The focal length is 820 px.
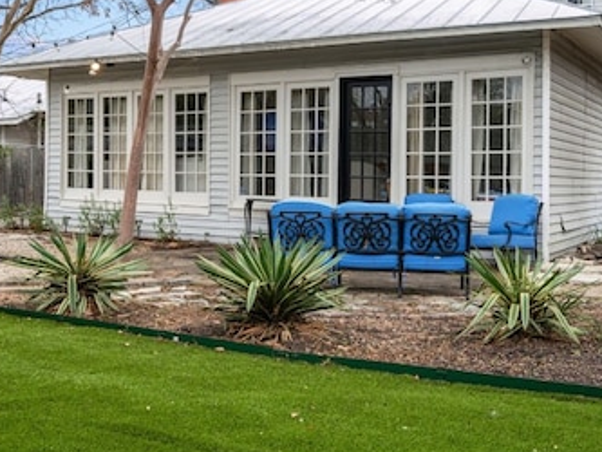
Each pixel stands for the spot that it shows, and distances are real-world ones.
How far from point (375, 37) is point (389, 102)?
105 cm

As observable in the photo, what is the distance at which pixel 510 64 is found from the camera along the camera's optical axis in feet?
32.5

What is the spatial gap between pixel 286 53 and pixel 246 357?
22.9ft

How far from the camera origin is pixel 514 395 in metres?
4.54

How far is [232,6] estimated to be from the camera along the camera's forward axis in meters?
14.8

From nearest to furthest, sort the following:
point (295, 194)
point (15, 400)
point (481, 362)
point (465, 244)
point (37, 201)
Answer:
1. point (15, 400)
2. point (481, 362)
3. point (465, 244)
4. point (295, 194)
5. point (37, 201)

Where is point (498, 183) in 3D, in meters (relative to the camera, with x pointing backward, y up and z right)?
(-10.13, 0.53, 2.43)

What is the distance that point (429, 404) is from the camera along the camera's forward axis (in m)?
4.29

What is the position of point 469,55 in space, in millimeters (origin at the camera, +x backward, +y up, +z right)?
(-10164, 2143, 2109)

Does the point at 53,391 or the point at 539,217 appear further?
the point at 539,217

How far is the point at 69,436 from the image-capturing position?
3.71 m

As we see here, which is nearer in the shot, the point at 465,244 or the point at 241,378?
the point at 241,378

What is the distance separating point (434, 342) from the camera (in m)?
5.70

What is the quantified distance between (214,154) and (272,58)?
1.73 meters

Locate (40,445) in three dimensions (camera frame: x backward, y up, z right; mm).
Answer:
(-3589, -942, -1122)

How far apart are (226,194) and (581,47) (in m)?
5.48

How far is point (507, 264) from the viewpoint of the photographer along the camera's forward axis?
5.86 meters

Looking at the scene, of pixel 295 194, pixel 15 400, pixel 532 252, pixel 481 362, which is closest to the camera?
pixel 15 400

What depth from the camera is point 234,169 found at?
12139mm

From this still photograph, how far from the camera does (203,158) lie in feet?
41.2

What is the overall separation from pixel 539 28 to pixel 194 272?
4.78m

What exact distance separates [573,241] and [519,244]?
3.45 m

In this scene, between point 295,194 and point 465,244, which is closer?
point 465,244
